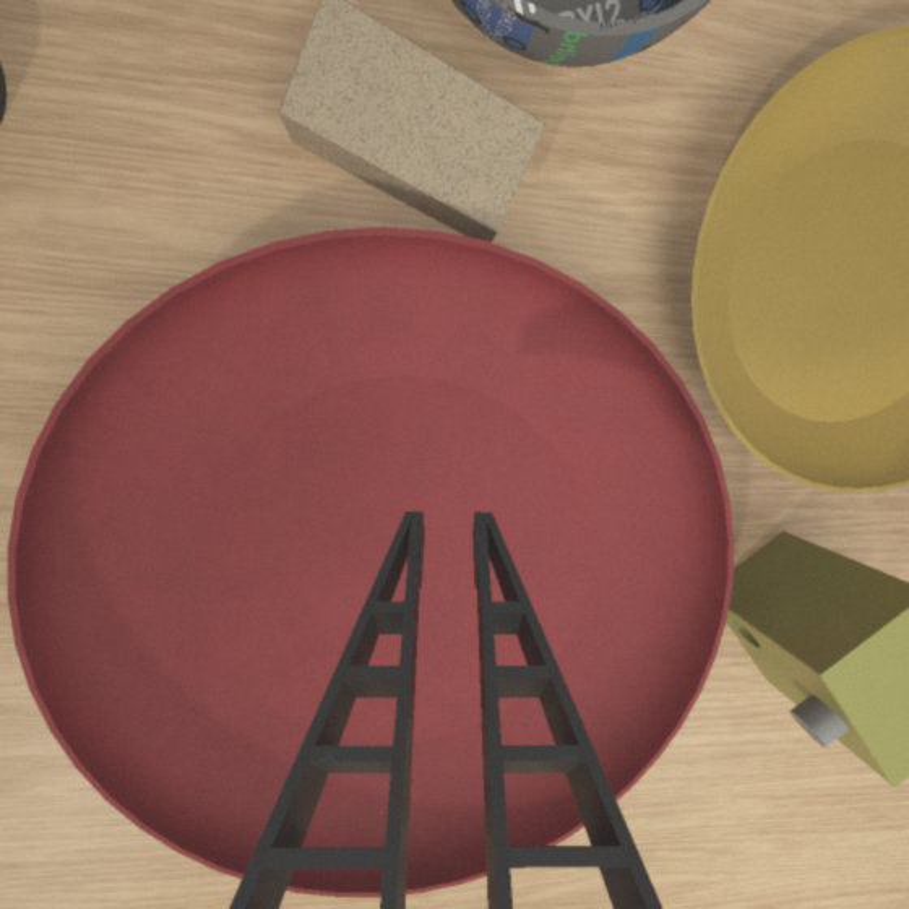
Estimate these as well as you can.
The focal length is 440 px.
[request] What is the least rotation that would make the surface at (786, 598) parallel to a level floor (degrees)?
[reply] 90
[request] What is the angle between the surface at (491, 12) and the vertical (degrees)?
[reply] 6
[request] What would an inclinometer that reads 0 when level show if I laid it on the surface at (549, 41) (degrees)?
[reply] 85
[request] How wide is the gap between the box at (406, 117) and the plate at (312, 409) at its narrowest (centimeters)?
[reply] 1.0
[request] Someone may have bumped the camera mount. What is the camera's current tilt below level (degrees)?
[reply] 78
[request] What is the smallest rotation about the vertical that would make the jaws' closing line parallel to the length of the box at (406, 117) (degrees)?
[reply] 24
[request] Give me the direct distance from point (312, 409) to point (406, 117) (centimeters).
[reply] 10.6
